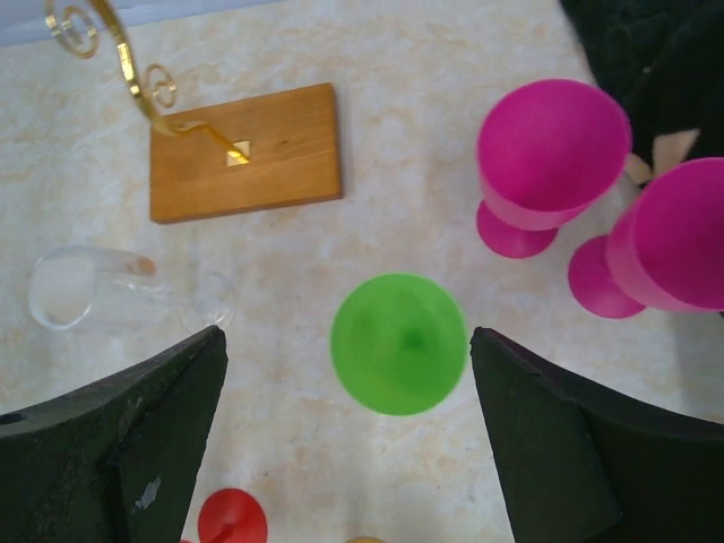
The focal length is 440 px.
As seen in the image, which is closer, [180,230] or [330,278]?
[330,278]

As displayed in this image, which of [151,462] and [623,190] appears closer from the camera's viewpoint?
[151,462]

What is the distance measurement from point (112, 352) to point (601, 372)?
495mm

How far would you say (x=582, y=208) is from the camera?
0.249 metres

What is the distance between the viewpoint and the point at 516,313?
15.89 inches

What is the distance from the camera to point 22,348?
51.3cm

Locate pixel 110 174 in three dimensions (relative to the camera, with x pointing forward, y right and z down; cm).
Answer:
(52.0, -29.8, -11.9)

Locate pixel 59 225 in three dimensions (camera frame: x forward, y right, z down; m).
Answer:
(0.525, -0.362, -0.059)

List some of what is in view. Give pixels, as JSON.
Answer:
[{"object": "green glass", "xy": [398, 343]}]

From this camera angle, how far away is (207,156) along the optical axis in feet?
1.545

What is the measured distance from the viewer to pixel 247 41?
0.505m

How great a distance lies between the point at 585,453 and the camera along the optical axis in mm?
77

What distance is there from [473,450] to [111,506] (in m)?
0.367

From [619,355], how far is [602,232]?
11.0cm

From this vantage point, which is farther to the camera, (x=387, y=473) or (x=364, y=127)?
(x=364, y=127)

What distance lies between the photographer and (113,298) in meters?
0.303

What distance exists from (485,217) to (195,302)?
312 millimetres

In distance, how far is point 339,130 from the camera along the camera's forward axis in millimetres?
464
